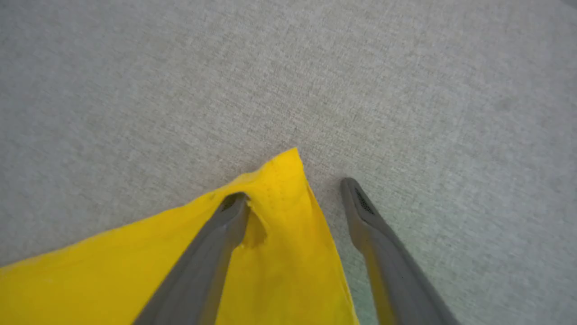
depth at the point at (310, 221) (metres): 0.09
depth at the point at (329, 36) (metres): 0.11
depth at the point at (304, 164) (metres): 0.10
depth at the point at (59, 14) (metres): 0.11
